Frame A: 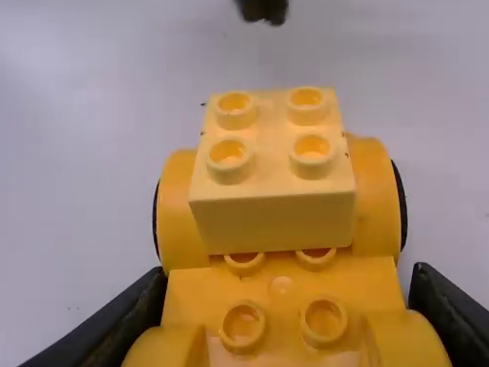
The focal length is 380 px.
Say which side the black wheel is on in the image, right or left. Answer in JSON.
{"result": "right"}
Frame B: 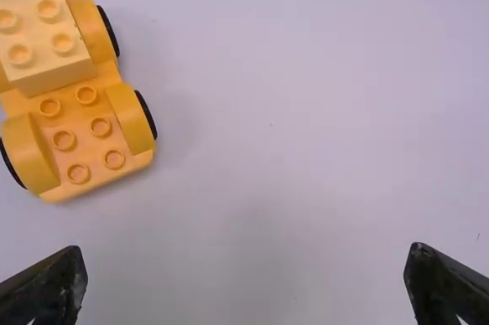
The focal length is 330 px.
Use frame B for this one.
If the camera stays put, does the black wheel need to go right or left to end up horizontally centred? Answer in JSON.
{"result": "right"}
